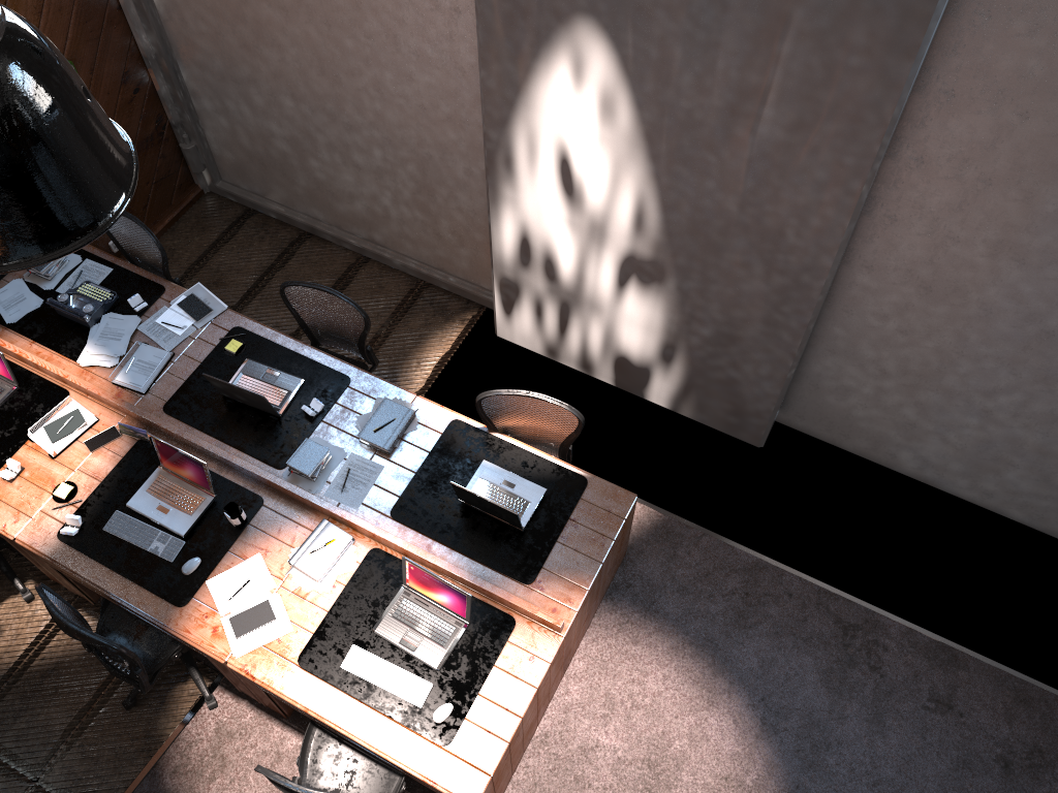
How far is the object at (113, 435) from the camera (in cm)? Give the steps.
Edge pixels: (84, 444), (147, 432)
Real size ~ 35.0 cm
Size in the image = sqrt((147 - 84)**2 + (444 - 432)**2) = 64 px
Focal length ~ 920 px
Depth = focal length * real size / size in the image = 920 * 35.0 / 64 = 503.1 cm
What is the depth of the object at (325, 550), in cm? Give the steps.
Edge pixels: (345, 531), (299, 586)
Real size ~ 35.9 cm
Size in the image = sqrt((345 - 299)**2 + (586 - 531)**2) = 72 px
Depth = focal length * real size / size in the image = 920 * 35.9 / 72 = 458.7 cm
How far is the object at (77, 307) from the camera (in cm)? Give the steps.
Edge pixels: (47, 298), (96, 323)
Real size ~ 32.9 cm
Size in the image = sqrt((96 - 47)**2 + (323 - 298)**2) = 55 px
Depth = focal length * real size / size in the image = 920 * 32.9 / 55 = 550.3 cm
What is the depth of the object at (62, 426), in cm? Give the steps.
Edge pixels: (39, 446), (83, 407)
Real size ~ 32.7 cm
Size in the image = sqrt((83 - 39)**2 + (446 - 407)**2) = 59 px
Depth = focal length * real size / size in the image = 920 * 32.7 / 59 = 509.9 cm
